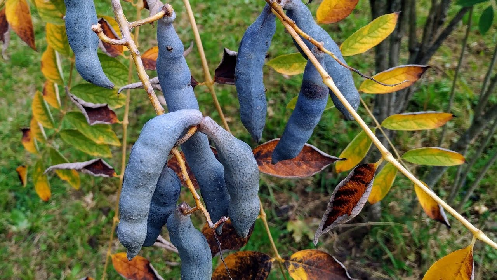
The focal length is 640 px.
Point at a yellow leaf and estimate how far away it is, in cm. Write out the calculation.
Pixel: (394, 79)
Edge pixels: (359, 90), (429, 67)
Size in pixels = √((429 − 359)² + (90 − 67)²) = 74 px
Actual size ≈ 4.7 cm
Distance from the camera = focal length × actual size ÷ size in pixels = 640 × 4.7 ÷ 74 = 40.6 cm
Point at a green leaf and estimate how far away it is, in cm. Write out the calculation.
Pixel: (93, 129)
Edge pixels: (65, 114), (120, 144)
Size in pixels = √((120 − 65)² + (144 − 114)²) = 63 px
Actual size ≈ 4.7 cm
Distance from the camera = focal length × actual size ÷ size in pixels = 640 × 4.7 ÷ 63 = 47.7 cm
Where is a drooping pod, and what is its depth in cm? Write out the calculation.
Pixel: (186, 99)
Edge pixels: (158, 20), (221, 230)
Size in pixels = √((221 − 158)² + (230 − 20)²) = 219 px
Actual size ≈ 10.8 cm
Distance from the camera = focal length × actual size ÷ size in pixels = 640 × 10.8 ÷ 219 = 31.6 cm
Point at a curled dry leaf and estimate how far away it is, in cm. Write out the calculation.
Pixel: (294, 165)
Edge pixels: (255, 159), (344, 159)
Size in pixels = 344 − 255 = 89 px
Actual size ≈ 5.4 cm
Distance from the camera = focal length × actual size ÷ size in pixels = 640 × 5.4 ÷ 89 = 38.8 cm
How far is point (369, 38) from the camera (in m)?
0.396
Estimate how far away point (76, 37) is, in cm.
33.6
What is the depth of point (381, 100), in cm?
55.9
